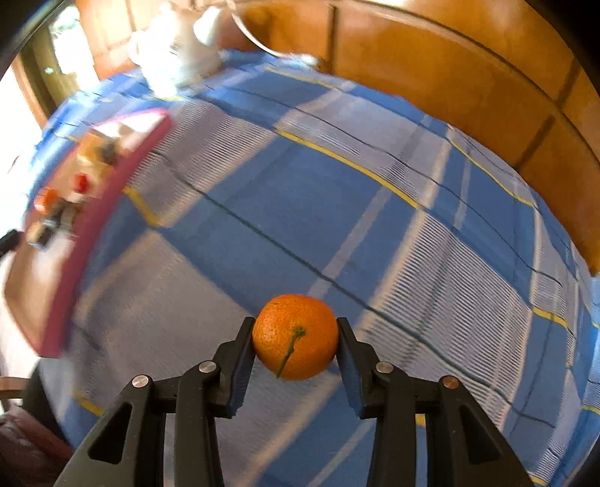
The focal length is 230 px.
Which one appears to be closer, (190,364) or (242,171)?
(190,364)

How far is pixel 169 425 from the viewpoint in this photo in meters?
0.103

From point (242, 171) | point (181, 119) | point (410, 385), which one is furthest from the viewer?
point (181, 119)

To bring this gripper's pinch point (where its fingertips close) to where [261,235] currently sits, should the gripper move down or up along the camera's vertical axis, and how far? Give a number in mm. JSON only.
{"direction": "up", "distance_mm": 56}

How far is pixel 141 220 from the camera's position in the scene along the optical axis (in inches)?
6.36

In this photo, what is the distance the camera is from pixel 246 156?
0.201 m

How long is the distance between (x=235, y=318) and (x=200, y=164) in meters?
0.153

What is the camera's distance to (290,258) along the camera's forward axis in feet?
0.524

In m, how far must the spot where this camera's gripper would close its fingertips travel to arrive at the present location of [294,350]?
0.038

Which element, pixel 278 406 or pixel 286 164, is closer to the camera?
pixel 278 406

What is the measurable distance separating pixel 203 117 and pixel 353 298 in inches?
10.37

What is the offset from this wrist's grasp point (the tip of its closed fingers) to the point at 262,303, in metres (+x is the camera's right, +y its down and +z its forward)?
(-0.022, -0.010, 0.017)

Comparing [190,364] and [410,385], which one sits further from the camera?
[190,364]

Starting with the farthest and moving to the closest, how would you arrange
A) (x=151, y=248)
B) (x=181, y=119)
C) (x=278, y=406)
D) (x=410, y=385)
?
(x=181, y=119) > (x=151, y=248) > (x=278, y=406) > (x=410, y=385)

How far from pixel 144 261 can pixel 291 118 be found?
21.3 centimetres

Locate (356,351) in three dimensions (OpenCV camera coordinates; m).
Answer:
(0.025, 0.037, 0.088)

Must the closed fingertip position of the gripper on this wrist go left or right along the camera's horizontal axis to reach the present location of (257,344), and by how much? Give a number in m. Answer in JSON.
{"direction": "left", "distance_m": 0.018}

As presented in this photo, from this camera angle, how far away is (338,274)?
156 mm

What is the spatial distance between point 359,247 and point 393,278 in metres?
0.034

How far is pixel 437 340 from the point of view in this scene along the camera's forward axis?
0.445 feet

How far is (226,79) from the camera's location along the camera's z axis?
0.962 feet

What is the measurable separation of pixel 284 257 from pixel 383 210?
0.302 feet

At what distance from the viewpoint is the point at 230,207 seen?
17.6cm

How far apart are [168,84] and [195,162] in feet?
0.862

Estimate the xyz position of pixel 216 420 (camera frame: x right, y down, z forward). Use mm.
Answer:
(-48, 97, 111)

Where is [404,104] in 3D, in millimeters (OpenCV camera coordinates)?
(167, -242, 263)

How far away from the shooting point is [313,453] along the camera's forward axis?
10.4 cm
